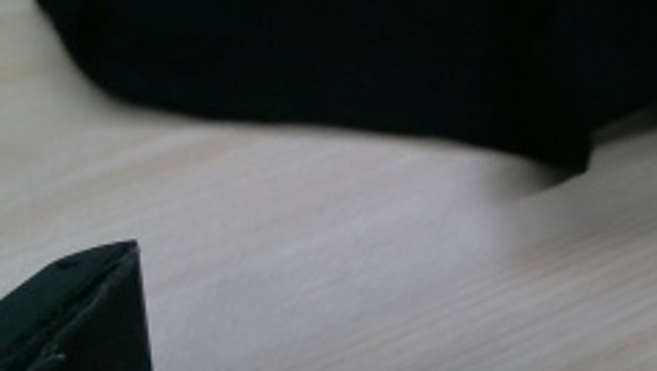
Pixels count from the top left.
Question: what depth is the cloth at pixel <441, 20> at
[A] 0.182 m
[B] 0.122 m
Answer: [A]

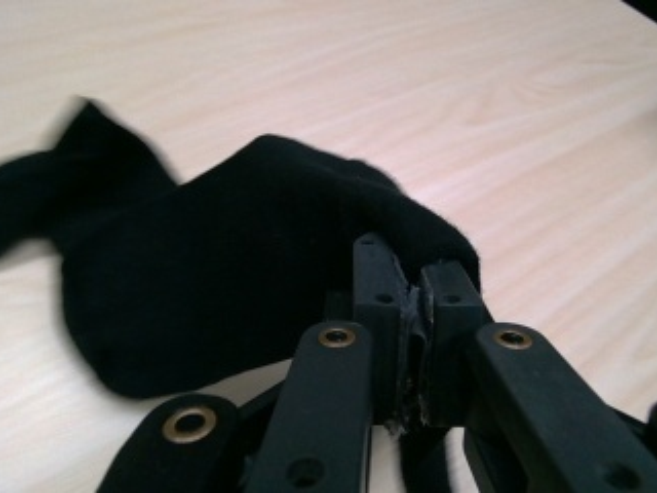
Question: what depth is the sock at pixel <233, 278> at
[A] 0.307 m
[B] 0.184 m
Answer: [B]

